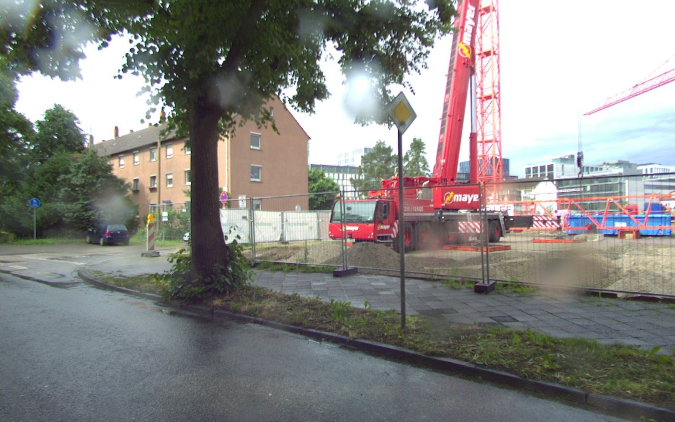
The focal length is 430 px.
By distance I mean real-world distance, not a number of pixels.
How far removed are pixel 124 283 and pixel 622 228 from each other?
32.8 metres

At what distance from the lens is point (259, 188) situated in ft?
123

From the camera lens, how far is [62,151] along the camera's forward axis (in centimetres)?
3917

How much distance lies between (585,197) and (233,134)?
31.6 meters

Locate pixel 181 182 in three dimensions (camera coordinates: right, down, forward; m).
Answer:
(-14.56, -2.60, 39.92)

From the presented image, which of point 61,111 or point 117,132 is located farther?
point 117,132

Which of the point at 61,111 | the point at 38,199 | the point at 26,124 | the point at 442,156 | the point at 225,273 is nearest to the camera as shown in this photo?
the point at 225,273

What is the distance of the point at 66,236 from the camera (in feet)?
104

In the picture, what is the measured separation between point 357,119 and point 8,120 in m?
37.5

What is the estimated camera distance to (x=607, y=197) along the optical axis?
32229 millimetres

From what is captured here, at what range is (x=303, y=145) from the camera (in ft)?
138

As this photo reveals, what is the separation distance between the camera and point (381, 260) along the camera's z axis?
1475cm

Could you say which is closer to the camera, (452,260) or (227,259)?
(227,259)

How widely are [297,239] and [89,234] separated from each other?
14.6m

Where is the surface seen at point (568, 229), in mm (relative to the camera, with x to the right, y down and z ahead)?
(18185, 1413, 34922)

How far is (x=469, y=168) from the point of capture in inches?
1123

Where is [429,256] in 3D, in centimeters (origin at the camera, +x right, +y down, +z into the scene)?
(378, 182, 1804)

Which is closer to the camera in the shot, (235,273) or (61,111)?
(235,273)

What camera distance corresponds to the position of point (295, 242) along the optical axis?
2495 centimetres

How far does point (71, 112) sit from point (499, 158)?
1708 inches

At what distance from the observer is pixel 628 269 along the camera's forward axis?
18.6 metres

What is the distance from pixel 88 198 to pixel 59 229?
11.5 ft

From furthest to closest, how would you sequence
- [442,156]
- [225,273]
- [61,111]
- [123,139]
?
[123,139]
[61,111]
[442,156]
[225,273]
